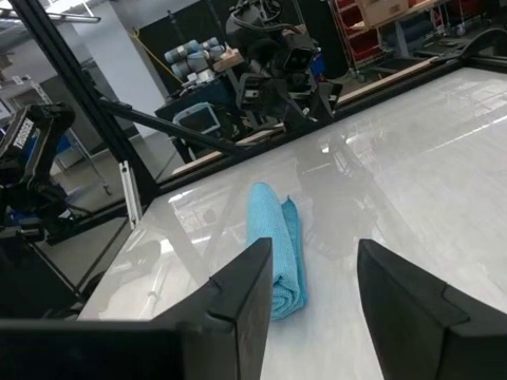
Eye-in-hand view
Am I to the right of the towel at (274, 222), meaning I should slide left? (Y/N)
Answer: Y
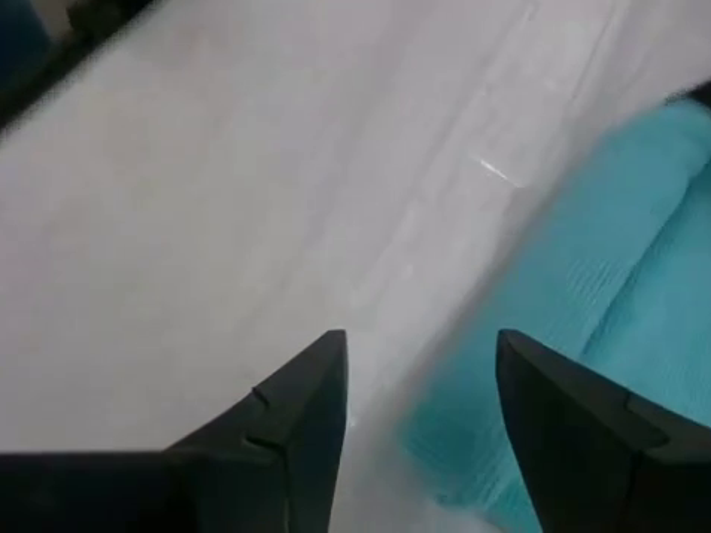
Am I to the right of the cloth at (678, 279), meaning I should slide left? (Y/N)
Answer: N
